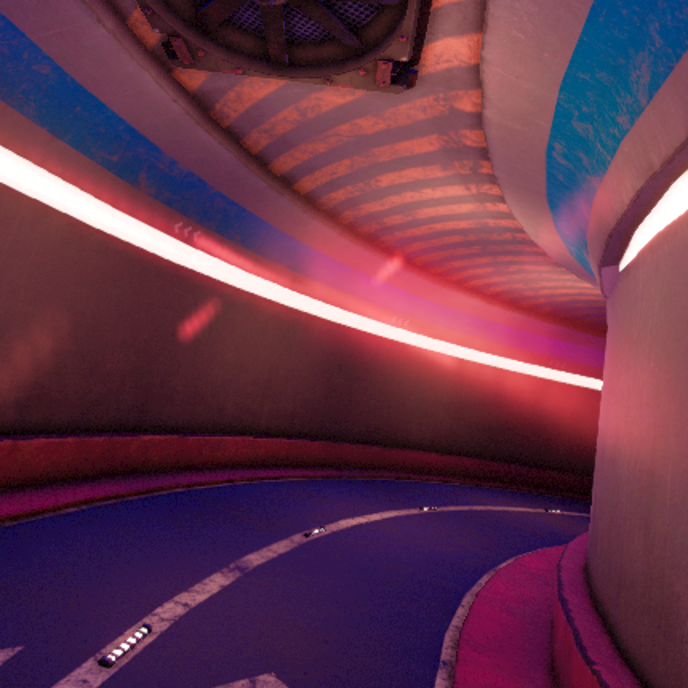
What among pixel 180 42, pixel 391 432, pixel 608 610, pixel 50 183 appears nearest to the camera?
pixel 608 610

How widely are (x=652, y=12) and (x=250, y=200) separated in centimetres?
1450

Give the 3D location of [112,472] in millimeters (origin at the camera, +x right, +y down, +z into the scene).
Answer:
(-7666, 4168, 16877)

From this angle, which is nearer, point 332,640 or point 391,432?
point 332,640

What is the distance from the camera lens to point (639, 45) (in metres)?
7.18

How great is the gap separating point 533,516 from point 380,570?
15.6m

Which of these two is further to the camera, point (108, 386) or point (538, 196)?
point (108, 386)

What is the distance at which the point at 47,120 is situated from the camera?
11.9m

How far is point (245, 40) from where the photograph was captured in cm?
1062

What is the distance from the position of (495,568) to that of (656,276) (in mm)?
11111

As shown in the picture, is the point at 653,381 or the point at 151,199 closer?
the point at 653,381

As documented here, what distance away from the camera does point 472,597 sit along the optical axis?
13.5 metres

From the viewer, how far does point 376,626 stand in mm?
10683

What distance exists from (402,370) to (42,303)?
22.5 meters

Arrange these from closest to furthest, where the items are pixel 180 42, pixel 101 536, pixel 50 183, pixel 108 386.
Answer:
pixel 180 42
pixel 101 536
pixel 50 183
pixel 108 386

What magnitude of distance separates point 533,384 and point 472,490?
443 inches

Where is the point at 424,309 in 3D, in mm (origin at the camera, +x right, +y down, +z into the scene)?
(4882, -2283, 32050)

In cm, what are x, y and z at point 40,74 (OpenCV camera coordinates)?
(-710, -631, 1088)

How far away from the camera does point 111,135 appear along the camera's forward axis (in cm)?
1351

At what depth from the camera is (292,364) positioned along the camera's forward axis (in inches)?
1023

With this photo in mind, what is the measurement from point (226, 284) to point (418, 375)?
16.2 meters

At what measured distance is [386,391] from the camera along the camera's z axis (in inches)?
1251

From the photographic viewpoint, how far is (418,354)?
1315 inches
